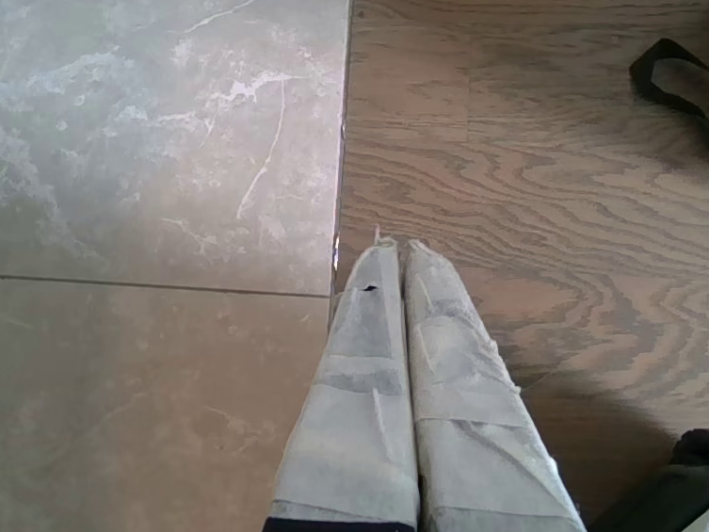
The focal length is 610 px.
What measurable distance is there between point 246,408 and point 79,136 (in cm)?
33.9

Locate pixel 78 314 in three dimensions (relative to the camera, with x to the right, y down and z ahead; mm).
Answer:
(-287, 51, 625)

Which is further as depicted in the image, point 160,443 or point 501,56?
point 501,56

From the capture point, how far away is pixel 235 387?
0.617 m

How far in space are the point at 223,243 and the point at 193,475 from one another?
0.239 m

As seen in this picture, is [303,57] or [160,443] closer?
[160,443]

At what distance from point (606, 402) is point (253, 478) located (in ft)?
1.212

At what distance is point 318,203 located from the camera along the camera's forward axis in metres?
0.640

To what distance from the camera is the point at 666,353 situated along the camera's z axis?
625 millimetres

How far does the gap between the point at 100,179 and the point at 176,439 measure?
28.4 cm

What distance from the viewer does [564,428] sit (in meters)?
0.618

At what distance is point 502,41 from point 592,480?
46.7 centimetres

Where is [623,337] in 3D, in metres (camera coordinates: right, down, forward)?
(0.277, 0.074, 0.626)

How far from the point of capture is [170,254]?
2.076 feet

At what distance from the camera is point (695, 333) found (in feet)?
2.054

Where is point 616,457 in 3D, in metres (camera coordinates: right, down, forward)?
(0.267, 0.196, 0.616)

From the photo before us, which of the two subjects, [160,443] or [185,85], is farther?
[185,85]

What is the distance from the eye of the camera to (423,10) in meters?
0.662

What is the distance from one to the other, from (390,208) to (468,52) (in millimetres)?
187

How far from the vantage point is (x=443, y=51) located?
657 mm

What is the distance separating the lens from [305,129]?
2.128ft
